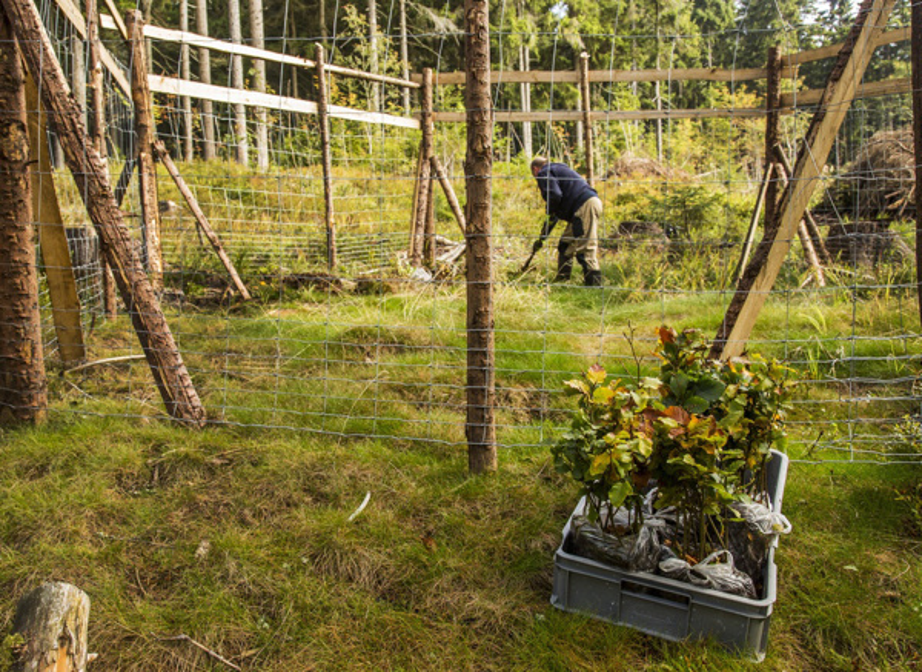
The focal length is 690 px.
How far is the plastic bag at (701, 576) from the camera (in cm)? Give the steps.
Opposite edges: (658, 562), (754, 584)
Real size: about 37.2 cm
Size in the image = sqrt((754 - 658)^2 + (584 - 562)^2) = 98 px
Depth = focal length * real size / size in the image = 690 * 37.2 / 98 = 261.9 cm
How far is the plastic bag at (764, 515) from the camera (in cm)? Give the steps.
Opposite edges: (739, 501), (787, 534)
Real size: about 23.4 cm
Size in the image = sqrt((787 - 739)^2 + (534 - 501)^2) = 58 px
Depth = focal length * real size / size in the image = 690 * 23.4 / 58 = 278.4 cm
